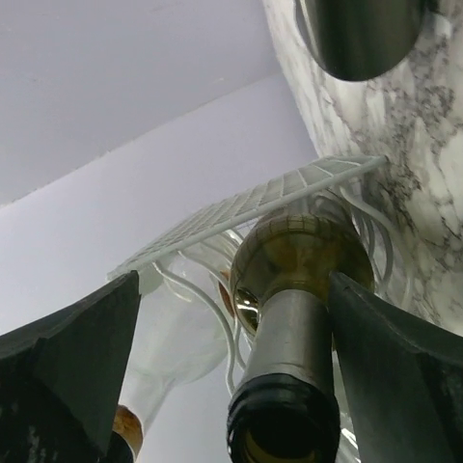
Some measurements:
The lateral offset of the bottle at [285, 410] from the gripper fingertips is 0.6 inches right.
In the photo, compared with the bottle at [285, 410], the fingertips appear higher.
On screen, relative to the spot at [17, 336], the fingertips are higher.
